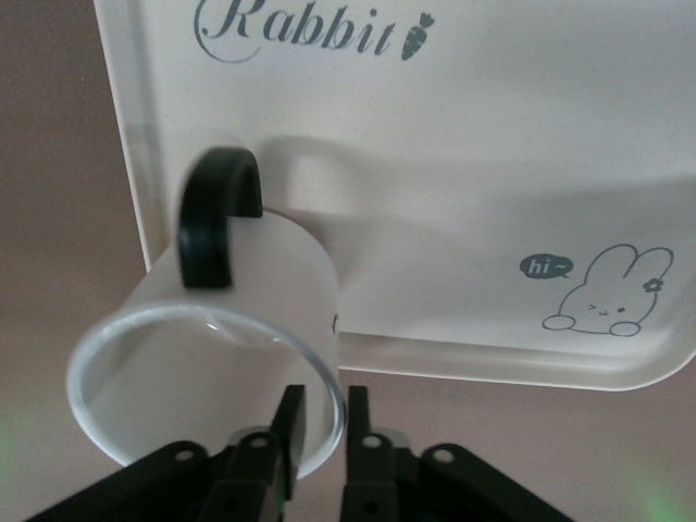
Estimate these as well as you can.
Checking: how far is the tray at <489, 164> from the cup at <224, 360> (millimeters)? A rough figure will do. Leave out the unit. 154
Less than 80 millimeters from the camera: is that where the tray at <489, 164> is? No
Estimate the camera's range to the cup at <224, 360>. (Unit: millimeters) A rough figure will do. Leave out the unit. 207
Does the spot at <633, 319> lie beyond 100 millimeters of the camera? Yes
